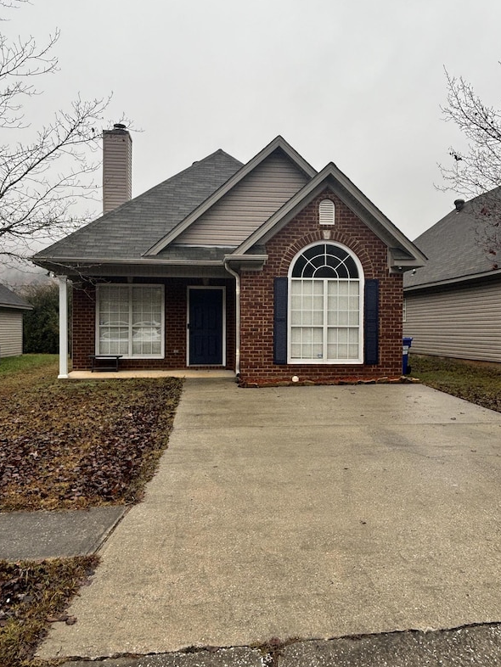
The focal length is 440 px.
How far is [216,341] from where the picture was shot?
12468 mm

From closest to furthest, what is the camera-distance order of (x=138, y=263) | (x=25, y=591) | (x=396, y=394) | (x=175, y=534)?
(x=25, y=591) < (x=175, y=534) < (x=396, y=394) < (x=138, y=263)

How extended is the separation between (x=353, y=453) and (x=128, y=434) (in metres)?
2.95

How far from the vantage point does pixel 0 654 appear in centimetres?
194

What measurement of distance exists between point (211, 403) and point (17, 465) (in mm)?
3707

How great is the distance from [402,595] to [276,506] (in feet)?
4.46

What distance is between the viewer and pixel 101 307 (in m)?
12.1

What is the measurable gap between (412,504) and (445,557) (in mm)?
826

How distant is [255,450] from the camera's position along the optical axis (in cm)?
514

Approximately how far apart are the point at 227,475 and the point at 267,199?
9.57 metres

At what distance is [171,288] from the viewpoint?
12.3m

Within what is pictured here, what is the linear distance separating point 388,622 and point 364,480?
6.58 feet

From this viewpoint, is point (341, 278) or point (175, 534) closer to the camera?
point (175, 534)

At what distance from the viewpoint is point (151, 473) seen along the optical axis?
4.39m

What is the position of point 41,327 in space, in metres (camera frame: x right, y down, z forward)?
(-10.56, -0.29, 22.18)

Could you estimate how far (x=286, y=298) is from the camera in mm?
9809

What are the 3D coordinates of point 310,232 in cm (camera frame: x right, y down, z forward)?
(135, -227, 986)

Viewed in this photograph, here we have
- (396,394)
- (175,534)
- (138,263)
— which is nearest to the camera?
(175,534)

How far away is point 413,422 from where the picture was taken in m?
6.44

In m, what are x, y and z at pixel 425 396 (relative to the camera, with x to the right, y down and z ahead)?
(3.43, 1.23, 8.59)

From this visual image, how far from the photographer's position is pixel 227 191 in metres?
11.9

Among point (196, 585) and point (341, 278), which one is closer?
point (196, 585)
